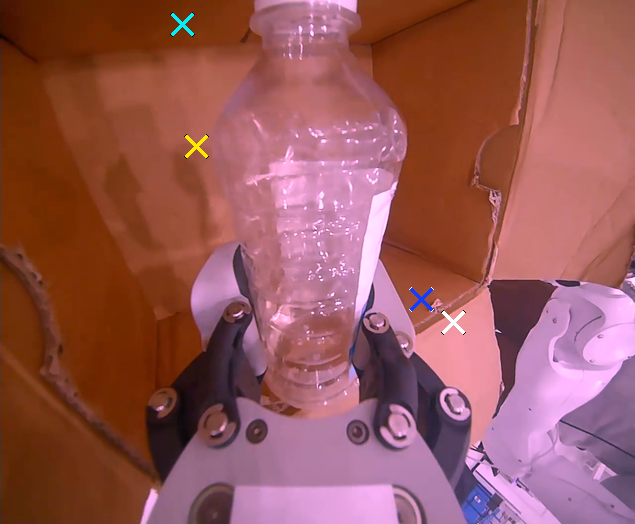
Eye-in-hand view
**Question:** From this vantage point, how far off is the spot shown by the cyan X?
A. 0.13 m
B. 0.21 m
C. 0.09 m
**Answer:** A. 0.13 m

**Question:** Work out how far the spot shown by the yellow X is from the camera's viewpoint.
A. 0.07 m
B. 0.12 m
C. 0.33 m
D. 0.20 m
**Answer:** D. 0.20 m

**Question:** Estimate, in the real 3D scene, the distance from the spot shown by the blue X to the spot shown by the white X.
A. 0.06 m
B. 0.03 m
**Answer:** B. 0.03 m

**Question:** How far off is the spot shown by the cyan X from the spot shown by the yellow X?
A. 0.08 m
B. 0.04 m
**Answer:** A. 0.08 m

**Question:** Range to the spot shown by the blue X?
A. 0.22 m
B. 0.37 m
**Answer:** A. 0.22 m

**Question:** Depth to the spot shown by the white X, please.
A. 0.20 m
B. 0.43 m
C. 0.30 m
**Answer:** A. 0.20 m

